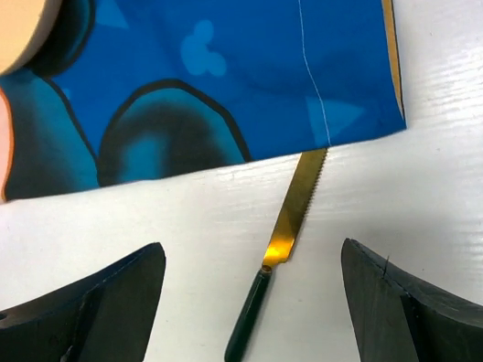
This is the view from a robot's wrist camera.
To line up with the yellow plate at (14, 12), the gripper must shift left.
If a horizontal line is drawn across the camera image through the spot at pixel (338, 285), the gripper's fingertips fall above it.
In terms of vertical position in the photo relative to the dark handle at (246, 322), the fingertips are further up.
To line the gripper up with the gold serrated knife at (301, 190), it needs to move 3 cm to the right.
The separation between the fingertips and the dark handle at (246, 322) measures 12 cm.
